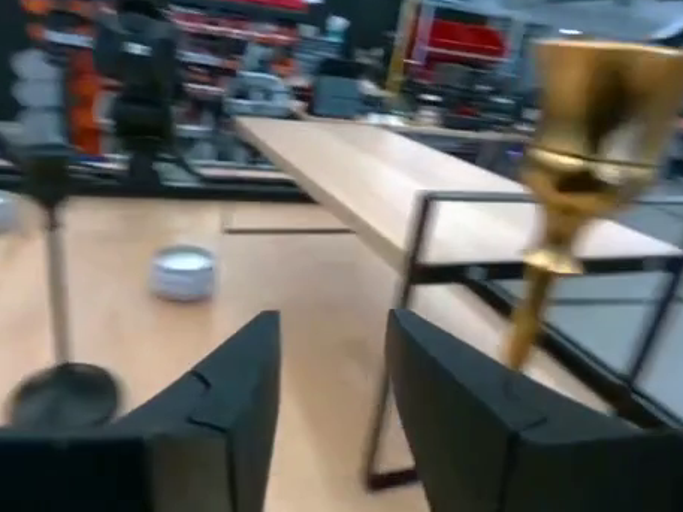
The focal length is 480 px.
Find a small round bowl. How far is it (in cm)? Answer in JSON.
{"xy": [183, 267], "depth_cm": 43.9}
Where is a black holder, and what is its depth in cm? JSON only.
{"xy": [66, 399], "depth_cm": 30.5}
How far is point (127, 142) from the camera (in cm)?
69.3
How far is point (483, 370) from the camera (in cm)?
7.3
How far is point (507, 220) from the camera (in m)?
0.31
